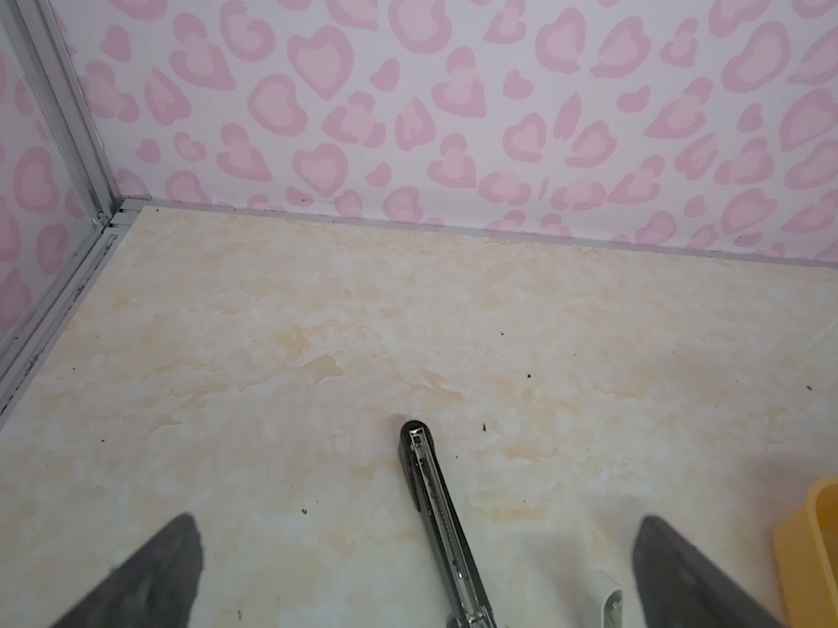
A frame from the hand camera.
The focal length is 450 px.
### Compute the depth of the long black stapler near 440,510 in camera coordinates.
~35.7 cm

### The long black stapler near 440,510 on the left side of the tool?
No

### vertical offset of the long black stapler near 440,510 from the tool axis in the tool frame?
22.2 cm down

